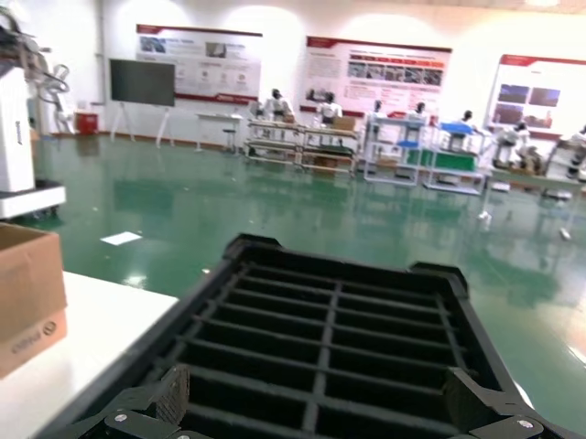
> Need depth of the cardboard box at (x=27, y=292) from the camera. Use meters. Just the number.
0.46
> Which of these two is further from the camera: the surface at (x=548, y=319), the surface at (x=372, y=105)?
surface at (x=372, y=105)
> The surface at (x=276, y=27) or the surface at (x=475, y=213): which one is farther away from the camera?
surface at (x=276, y=27)
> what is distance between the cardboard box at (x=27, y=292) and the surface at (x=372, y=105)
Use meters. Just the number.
6.14
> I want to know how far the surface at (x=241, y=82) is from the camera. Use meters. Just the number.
6.33
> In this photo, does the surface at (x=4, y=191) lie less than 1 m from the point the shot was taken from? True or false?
false
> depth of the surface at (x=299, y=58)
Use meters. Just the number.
6.08
